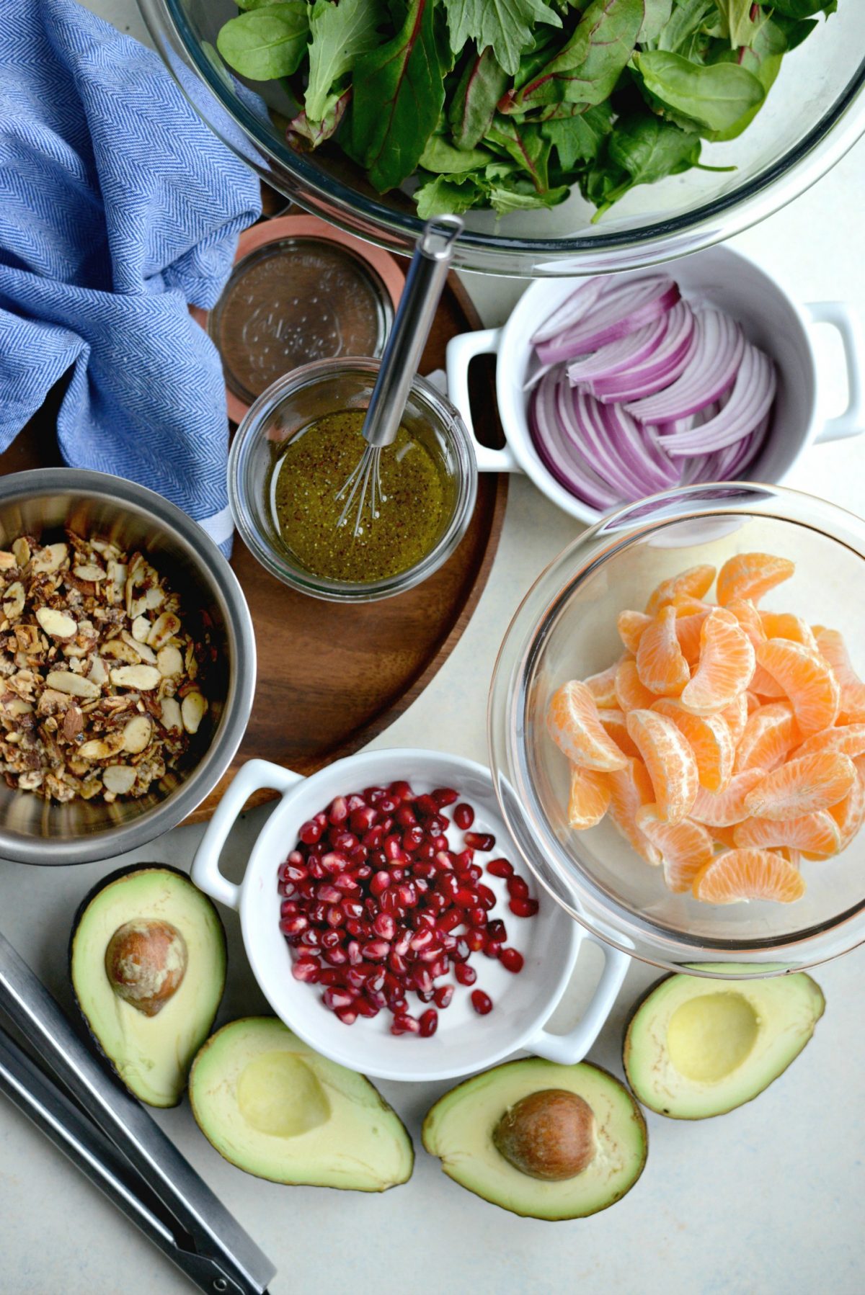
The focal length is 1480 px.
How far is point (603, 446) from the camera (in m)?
0.614
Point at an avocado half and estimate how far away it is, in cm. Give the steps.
Location: (171, 988)
Endpoints: (143, 866), (156, 1105)
Size in pixels = sqrt((156 - 143)^2 + (1105 - 866)^2) = 239 px
Actual size: about 9.9 cm
Distance from the camera = focal length * actual size / size in pixels = 1480 * 9.9 / 239 = 61.3 cm
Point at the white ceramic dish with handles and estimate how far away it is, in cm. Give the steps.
Location: (457, 1020)
Endpoints: (219, 807), (585, 1051)
Size in pixels = sqrt((585 - 219)^2 + (1051 - 807)^2) = 440 px
Actual size: about 18.1 cm
Distance from the camera = focal length * actual size / size in pixels = 1480 * 18.1 / 440 = 60.9 cm
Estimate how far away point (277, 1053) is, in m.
0.625
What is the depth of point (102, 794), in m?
0.595
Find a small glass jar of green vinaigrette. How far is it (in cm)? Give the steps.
Location: (316, 469)
Endpoints: (233, 443), (467, 526)
Size in pixels = sqrt((467 - 233)^2 + (526 - 443)^2) = 248 px
Actual size: about 10.1 cm
Distance from the camera = focal length * actual size / size in pixels = 1480 * 10.1 / 248 = 60.3 cm
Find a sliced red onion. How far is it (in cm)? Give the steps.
Location: (613, 317)
Endpoints: (540, 359), (676, 284)
Size in pixels = sqrt((676 - 540)^2 + (359 - 284)^2) = 155 px
Actual size: about 6.4 cm
Distance from the camera = focal length * actual size / size in pixels = 1480 * 6.4 / 155 = 61.1 cm
